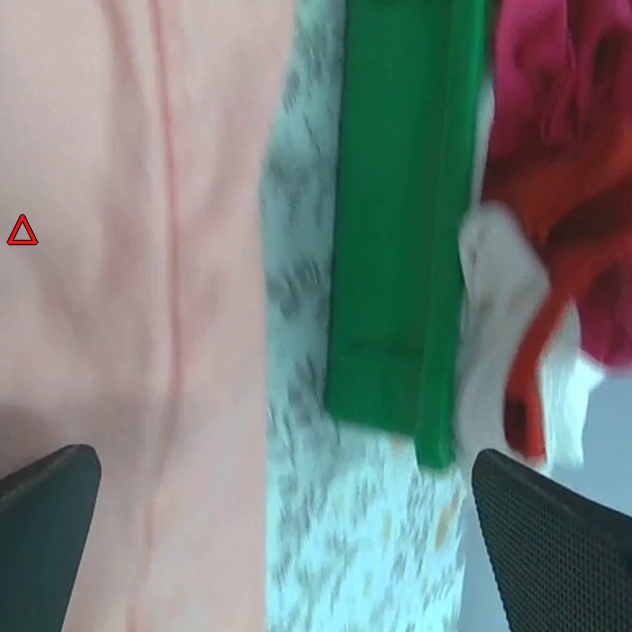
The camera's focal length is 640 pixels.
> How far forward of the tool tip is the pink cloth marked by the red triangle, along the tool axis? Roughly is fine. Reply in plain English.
Roughly 39 mm.
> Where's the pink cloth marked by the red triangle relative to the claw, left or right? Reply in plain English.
Looks like left.
